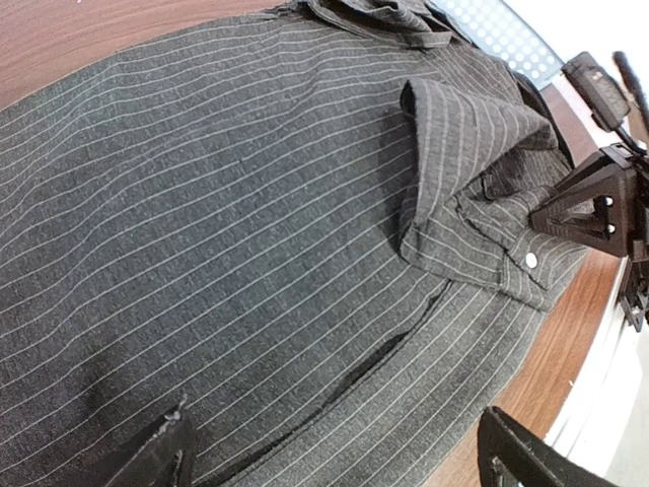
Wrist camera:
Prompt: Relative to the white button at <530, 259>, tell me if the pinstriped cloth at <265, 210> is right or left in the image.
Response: Left.

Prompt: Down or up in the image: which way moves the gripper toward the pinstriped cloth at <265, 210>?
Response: Up.

